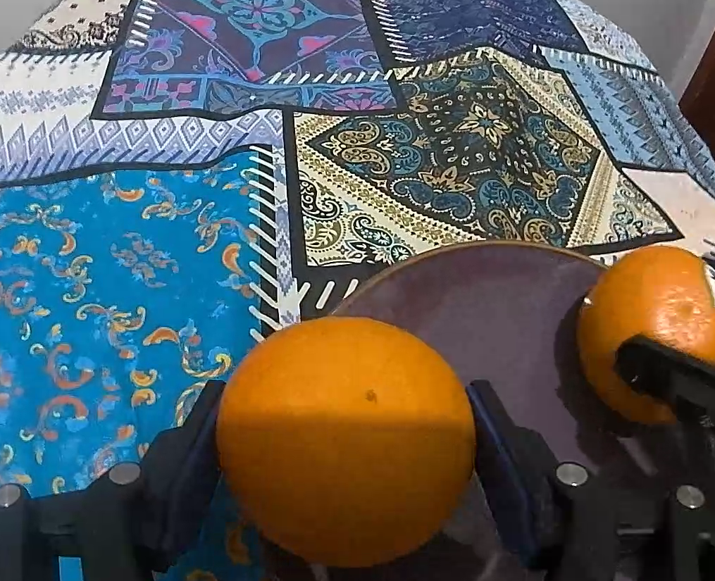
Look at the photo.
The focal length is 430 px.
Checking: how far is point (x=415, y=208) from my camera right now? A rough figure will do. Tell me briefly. Along the camera's viewing axis, point (x=415, y=208) is 22 centimetres out.
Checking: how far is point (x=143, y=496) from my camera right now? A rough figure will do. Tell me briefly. Along the camera's viewing axis, point (x=143, y=496) is 7 centimetres out.
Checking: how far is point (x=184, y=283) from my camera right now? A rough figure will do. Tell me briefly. Along the camera's viewing axis, point (x=184, y=283) is 16 centimetres out.
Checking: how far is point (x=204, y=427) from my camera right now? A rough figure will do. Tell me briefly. Along the camera's viewing axis, point (x=204, y=427) is 9 centimetres out.
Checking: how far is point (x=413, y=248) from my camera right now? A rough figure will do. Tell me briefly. Along the camera's viewing axis, point (x=413, y=248) is 20 centimetres out.
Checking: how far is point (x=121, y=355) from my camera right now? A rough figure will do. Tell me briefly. Along the camera's viewing axis, point (x=121, y=355) is 14 centimetres out.
